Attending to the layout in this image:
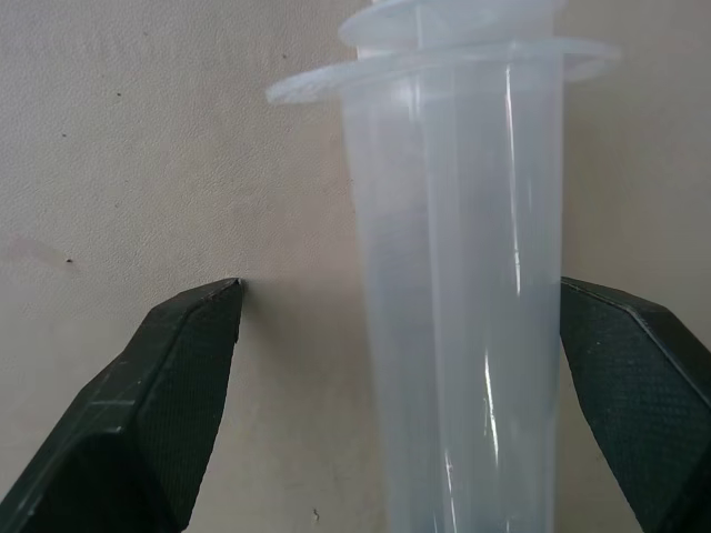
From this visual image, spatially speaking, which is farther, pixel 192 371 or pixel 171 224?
pixel 171 224

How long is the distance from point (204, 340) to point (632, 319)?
0.232 ft

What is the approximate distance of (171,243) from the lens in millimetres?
98

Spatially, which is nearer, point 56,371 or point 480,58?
point 480,58

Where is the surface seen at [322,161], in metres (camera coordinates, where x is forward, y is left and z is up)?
(0.097, 0.007, 0.023)

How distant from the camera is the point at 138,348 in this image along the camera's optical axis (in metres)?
0.065

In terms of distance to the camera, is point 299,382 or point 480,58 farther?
point 299,382

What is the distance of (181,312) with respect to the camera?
72 millimetres

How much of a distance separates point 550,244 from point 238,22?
0.253 feet

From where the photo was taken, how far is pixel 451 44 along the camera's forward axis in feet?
0.224

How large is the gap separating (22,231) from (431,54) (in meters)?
0.094

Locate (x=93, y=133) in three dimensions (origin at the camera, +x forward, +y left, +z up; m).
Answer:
(0.093, 0.056, 0.029)

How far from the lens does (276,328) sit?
4.06 inches

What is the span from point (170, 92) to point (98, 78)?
15 millimetres

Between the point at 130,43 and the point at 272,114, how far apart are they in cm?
3.3

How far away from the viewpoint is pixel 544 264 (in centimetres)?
7.7

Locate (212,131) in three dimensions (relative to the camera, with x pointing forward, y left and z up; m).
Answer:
(0.094, 0.031, 0.029)

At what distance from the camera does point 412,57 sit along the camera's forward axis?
6.7 cm

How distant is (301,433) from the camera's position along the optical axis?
10.8cm

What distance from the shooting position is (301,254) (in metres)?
0.101

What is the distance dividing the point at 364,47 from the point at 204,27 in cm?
3.4
